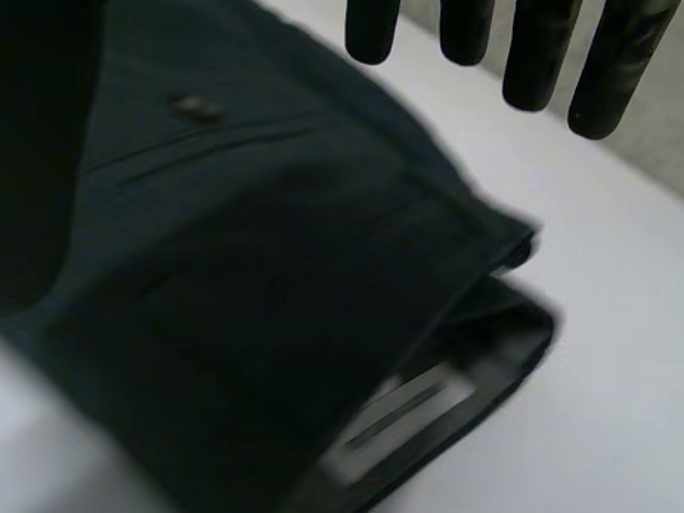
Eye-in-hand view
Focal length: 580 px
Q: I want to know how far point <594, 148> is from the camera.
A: Approximately 59.8 centimetres.
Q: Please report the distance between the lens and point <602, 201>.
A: Approximately 51.7 centimetres.
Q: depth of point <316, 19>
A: Approximately 59.3 centimetres.
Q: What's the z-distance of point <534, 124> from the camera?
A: Approximately 58.1 centimetres.
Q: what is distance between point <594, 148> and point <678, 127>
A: Approximately 8.2 centimetres.
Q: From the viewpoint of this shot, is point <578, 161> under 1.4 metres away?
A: Yes.
